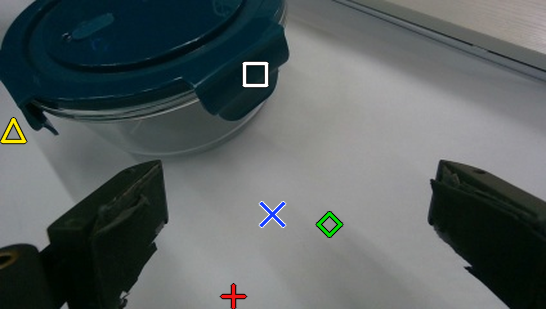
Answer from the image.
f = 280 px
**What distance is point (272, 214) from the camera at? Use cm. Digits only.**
14.8

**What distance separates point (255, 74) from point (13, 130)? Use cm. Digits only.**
19.7

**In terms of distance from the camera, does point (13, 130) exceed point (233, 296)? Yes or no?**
yes

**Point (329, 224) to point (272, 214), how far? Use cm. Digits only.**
3.0

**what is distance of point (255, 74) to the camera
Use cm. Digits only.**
12.2

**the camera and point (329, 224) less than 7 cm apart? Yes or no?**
no

